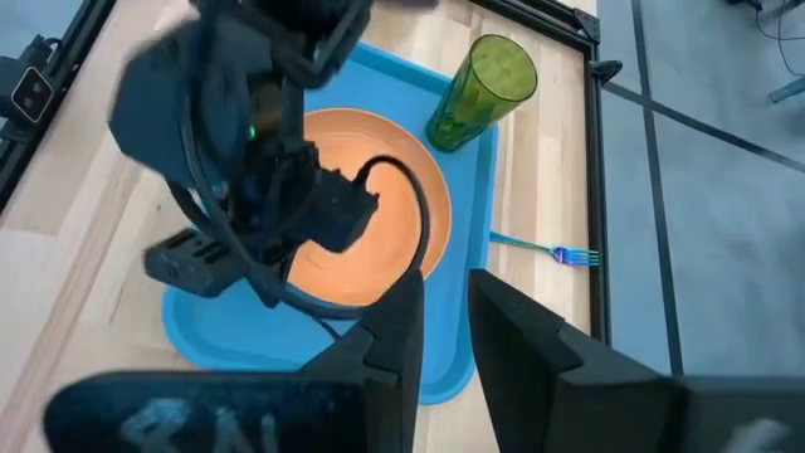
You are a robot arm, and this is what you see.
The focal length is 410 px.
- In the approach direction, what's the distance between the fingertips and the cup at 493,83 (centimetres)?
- 42 centimetres.
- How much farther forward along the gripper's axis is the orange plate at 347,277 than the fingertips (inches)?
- 13 inches.
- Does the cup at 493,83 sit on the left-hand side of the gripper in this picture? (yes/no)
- No.
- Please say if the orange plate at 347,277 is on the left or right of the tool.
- Left.
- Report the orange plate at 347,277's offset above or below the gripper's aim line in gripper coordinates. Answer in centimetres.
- Down by 17 centimetres.
